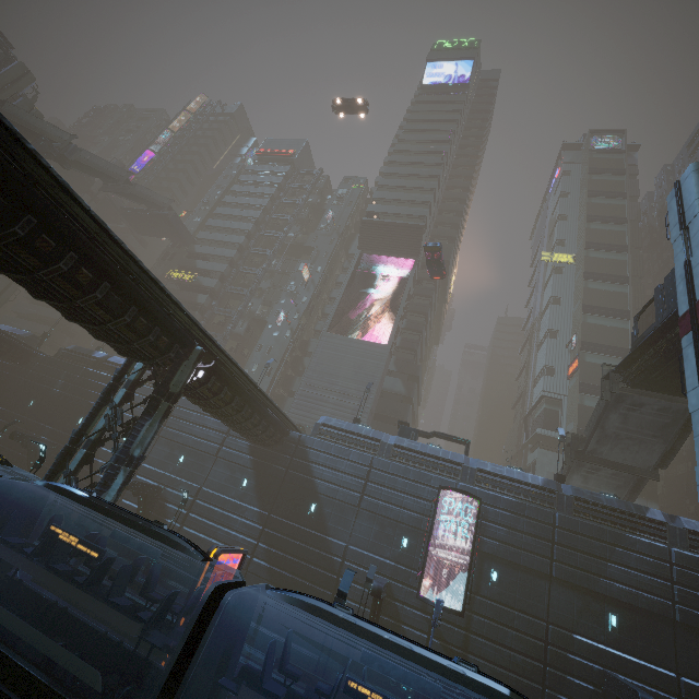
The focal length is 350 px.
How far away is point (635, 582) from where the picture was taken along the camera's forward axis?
1969cm

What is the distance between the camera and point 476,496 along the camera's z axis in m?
22.5

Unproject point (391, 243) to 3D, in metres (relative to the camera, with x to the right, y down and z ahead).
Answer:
(6.02, -15.23, 50.00)

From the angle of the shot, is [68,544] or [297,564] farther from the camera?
[297,564]

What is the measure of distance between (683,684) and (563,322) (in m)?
40.7

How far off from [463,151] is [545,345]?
3962 centimetres

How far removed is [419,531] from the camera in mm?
22906

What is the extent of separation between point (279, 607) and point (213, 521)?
7361mm

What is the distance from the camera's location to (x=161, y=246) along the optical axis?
233ft

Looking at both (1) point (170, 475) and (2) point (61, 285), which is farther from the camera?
(1) point (170, 475)

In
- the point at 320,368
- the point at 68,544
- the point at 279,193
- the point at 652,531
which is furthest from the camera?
the point at 279,193

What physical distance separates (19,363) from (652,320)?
86452 mm

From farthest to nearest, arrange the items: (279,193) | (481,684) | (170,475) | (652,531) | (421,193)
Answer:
(279,193) > (421,193) > (170,475) > (652,531) > (481,684)

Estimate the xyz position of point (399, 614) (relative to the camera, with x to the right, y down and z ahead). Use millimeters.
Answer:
(2950, 15725, 20750)

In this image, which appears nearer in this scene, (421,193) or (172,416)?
(172,416)

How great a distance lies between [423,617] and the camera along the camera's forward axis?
2050 centimetres

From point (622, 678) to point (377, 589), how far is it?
1242 cm

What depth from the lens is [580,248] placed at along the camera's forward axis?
53531mm

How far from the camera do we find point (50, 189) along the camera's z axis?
31.5 ft

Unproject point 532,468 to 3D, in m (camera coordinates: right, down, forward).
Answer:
(22.74, 14.73, 43.44)

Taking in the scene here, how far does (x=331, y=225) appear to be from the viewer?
57.4 m

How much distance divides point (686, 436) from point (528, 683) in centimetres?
1841

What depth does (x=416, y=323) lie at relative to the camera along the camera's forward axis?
47.4 meters
